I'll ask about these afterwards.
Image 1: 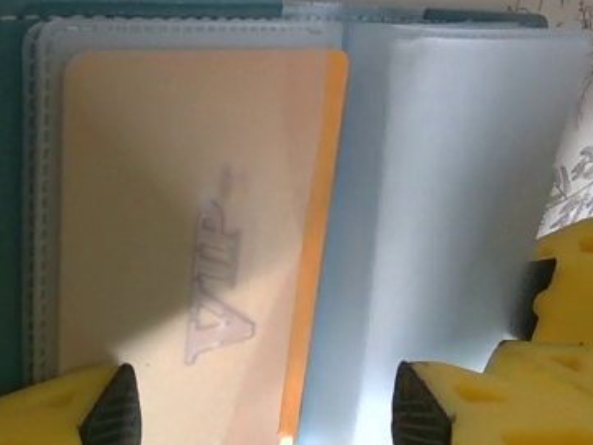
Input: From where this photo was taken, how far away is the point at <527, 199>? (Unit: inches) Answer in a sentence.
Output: From the viewpoint of this photo, the point at <527, 199> is 6.1in away.
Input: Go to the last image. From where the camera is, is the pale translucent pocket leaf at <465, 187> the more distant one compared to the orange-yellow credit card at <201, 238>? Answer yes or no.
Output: yes
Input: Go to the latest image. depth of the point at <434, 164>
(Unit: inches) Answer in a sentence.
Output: From where the picture was taken, the point at <434, 164> is about 5.0in away.
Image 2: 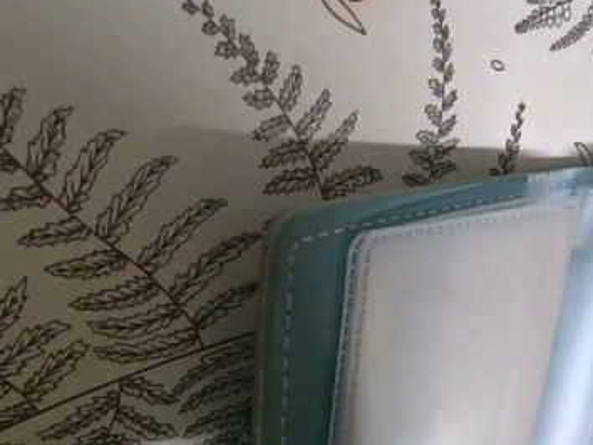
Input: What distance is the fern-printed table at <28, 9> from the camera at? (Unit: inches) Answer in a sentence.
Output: The range from the camera to the fern-printed table at <28, 9> is 2.8in.
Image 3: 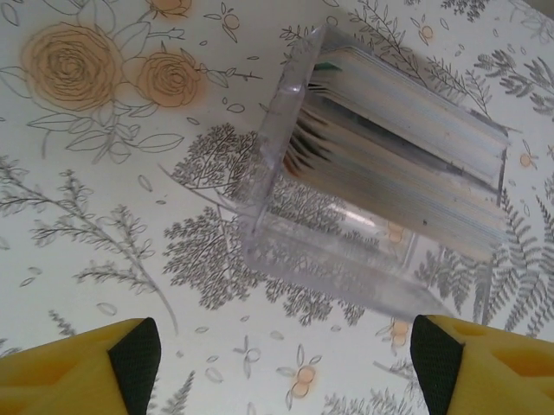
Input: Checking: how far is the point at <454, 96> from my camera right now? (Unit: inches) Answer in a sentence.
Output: Relative to the camera, the point at <454, 96> sits at a depth of 8.1in.
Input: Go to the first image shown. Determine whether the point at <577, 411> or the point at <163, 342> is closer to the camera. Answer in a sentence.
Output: Of the point at <577, 411> and the point at <163, 342>, the one in front from the camera's view is the point at <577, 411>.
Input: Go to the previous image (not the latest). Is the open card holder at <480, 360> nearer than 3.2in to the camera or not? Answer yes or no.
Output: no
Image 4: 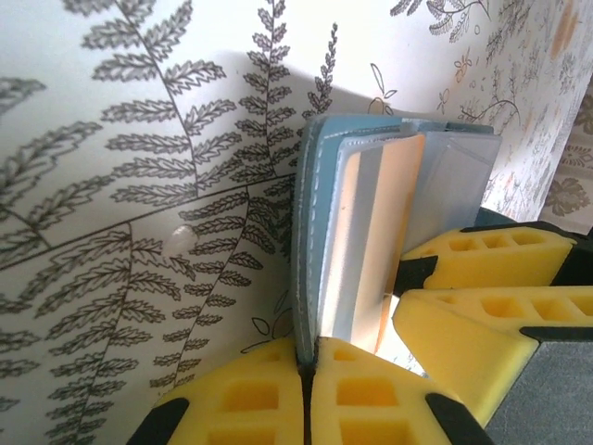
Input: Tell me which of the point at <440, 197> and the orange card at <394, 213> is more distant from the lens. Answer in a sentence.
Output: In terms of distance to the camera, between the point at <440, 197> and the orange card at <394, 213> the larger belongs to the point at <440, 197>.
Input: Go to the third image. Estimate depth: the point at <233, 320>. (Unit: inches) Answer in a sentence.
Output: The camera is separated from the point at <233, 320> by 6.6in.
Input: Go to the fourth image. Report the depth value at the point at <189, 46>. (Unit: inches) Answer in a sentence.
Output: The camera sees the point at <189, 46> at a depth of 2.2in.
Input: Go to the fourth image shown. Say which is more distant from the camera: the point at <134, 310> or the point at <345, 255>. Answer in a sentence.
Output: Looking at the point at <134, 310> and the point at <345, 255>, the one further back is the point at <345, 255>.
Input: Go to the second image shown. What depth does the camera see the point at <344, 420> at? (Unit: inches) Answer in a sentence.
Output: Relative to the camera, the point at <344, 420> sits at a depth of 3.7in.
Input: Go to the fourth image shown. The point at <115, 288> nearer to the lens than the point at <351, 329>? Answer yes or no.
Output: yes
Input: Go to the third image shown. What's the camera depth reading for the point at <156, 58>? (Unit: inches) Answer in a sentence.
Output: The point at <156, 58> lies at roughly 6.3in from the camera.
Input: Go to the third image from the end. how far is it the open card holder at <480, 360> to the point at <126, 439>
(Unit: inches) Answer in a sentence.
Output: The point at <126, 439> lies at a distance from the open card holder at <480, 360> of about 2.4in.
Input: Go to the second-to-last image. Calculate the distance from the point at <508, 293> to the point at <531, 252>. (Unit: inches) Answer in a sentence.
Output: The 3D distance between the point at <508, 293> and the point at <531, 252> comes to 1.3in.
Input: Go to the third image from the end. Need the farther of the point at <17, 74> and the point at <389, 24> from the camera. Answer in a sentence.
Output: Looking at the point at <17, 74> and the point at <389, 24>, the one further back is the point at <389, 24>.
